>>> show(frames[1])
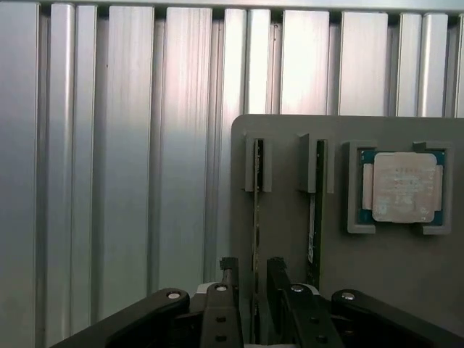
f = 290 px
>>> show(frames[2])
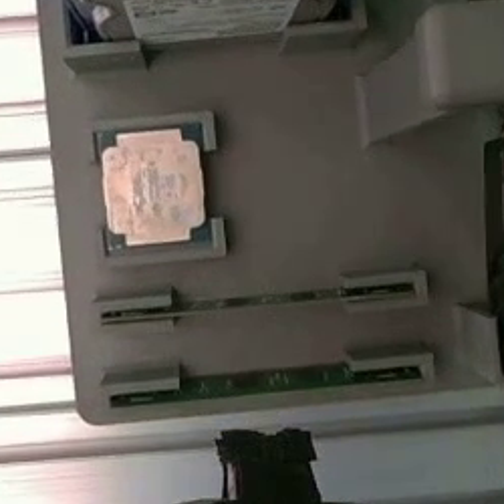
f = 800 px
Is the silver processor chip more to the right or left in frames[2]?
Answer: left
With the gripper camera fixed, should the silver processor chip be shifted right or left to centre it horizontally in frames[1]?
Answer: left
